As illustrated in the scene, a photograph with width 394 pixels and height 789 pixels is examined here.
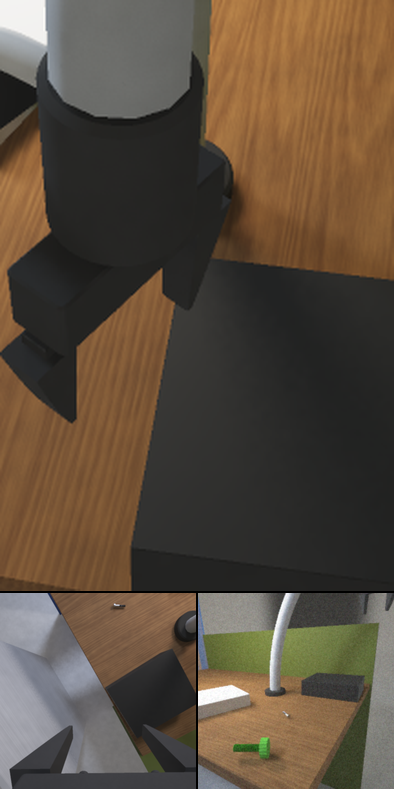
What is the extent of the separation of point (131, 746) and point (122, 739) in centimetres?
13.5

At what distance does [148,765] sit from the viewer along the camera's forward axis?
1.294 ft

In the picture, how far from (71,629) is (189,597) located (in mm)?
397

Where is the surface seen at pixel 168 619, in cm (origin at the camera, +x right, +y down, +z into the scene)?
(23.0, -23.8, 38.1)

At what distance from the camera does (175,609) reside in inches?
14.88

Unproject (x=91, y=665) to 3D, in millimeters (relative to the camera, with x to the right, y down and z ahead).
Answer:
(-22, -88, 394)

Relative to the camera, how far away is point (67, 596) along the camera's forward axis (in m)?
0.366

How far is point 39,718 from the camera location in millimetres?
539

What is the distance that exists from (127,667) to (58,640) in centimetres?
94.6

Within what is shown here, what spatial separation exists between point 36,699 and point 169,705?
0.597 m

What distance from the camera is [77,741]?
0.784 metres

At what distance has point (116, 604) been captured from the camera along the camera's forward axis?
36.4cm

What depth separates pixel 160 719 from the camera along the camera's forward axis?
358 millimetres

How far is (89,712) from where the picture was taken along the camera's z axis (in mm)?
1192

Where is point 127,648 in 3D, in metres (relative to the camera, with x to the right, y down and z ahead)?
(0.100, -0.144, 0.390)

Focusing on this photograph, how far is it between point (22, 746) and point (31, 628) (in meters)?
1.120

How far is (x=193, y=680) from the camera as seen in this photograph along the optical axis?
408 mm
